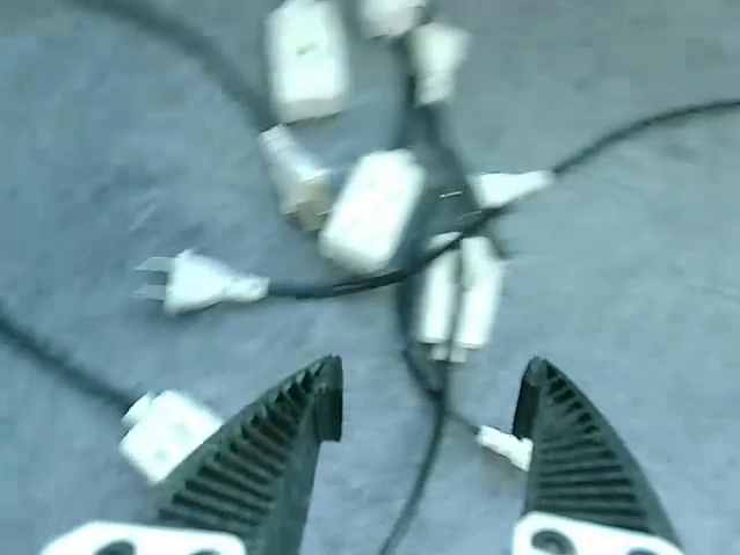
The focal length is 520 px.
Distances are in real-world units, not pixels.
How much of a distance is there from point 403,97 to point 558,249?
0.356 ft

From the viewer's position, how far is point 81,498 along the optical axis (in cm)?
22.3

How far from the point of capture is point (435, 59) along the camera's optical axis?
0.257 m

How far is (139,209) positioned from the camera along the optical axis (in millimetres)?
242

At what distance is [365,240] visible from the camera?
225mm

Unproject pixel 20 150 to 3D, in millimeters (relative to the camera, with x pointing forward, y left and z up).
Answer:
(240, 158, 58)

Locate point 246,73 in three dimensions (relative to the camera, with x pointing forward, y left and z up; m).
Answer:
(0.254, 0.059, 0.098)

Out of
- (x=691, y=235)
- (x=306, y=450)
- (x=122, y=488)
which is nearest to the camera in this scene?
(x=306, y=450)

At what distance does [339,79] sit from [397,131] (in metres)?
0.037

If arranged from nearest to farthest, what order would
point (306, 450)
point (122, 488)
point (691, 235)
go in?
point (306, 450)
point (122, 488)
point (691, 235)

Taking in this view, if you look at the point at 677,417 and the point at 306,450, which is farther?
the point at 677,417

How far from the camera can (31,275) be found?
0.234 metres

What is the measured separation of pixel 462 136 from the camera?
262 millimetres

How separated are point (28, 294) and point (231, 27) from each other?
6.12 inches

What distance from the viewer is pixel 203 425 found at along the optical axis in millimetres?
214

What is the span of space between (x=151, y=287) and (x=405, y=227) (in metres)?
0.121

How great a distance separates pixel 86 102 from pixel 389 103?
0.141 meters

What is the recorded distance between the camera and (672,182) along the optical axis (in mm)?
270

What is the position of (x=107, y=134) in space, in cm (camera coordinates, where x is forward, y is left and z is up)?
(24.4, 12.1, 6.6)

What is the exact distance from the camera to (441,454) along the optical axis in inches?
9.44

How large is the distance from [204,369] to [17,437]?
81 millimetres

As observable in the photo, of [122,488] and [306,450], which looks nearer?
[306,450]
